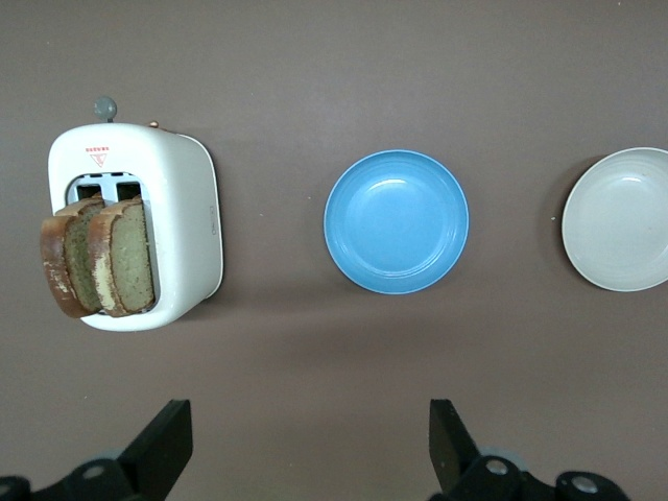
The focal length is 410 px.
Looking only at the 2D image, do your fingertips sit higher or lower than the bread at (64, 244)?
lower
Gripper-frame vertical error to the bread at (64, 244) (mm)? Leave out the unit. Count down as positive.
-54
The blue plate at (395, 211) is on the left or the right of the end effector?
right
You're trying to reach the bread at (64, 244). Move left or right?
left
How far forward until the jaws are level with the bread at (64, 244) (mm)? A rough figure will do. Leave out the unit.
195
